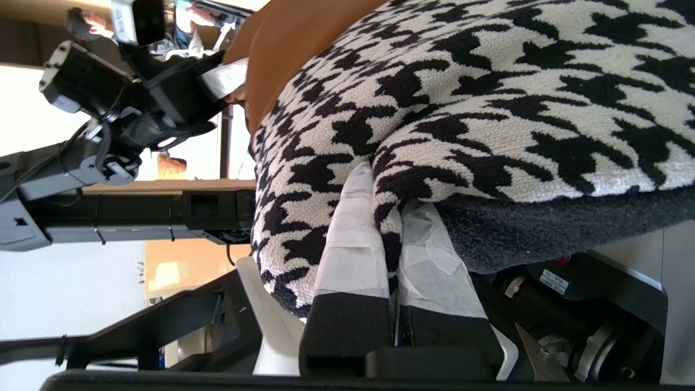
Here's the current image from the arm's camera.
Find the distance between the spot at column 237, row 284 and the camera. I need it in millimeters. It's 321 mm away.
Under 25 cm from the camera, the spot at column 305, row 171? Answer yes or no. Yes
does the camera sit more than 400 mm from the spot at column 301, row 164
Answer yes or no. No
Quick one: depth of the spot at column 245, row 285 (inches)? Approximately 12 in.
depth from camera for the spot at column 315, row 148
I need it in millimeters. About 158 mm from the camera.
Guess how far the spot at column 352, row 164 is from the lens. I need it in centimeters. Close to 16 cm.
